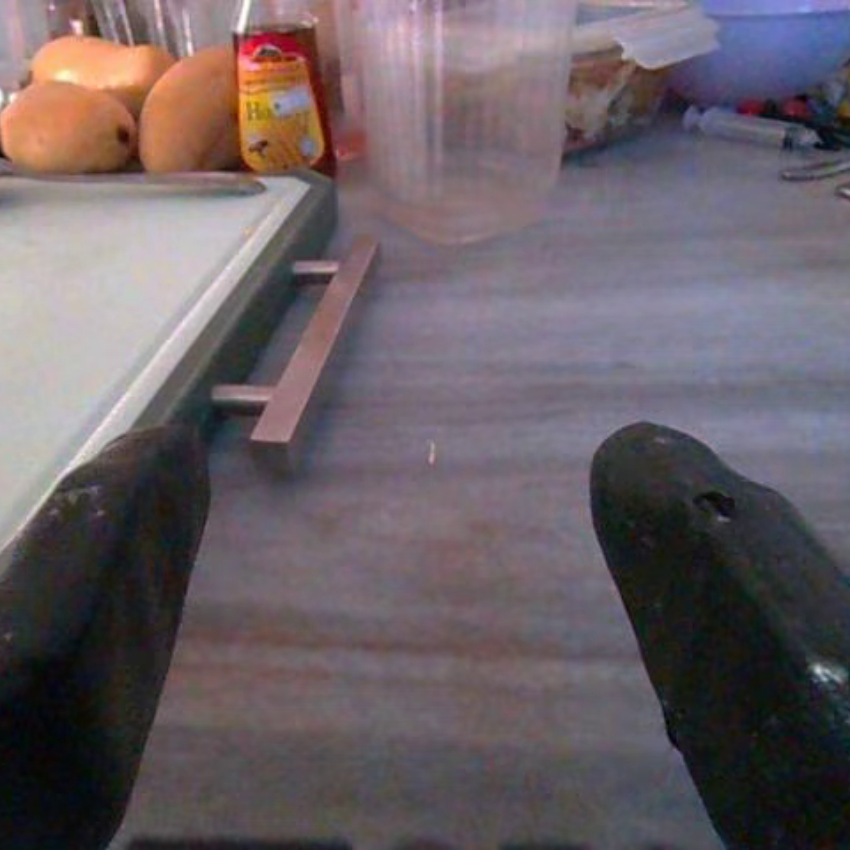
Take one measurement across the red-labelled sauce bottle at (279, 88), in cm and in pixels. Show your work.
Actual size ≈ 4.3 cm
Opposite edges: (239, 91), (323, 86)
Apparent size = √((323 − 239)² + (91 − 86)²) = 84 px
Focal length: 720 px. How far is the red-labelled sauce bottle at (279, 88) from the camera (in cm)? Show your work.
Distance from the camera = focal length × actual size / apparent size = 720 × 4.3 / 84 = 36.9 cm
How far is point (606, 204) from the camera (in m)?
0.338
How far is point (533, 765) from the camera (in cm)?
12.8
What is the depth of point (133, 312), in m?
0.239
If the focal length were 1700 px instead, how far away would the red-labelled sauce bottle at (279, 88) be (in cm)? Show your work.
Distance from the camera = focal length × actual size / apparent size = 1700 × 4.3 / 84 = 87.0 cm
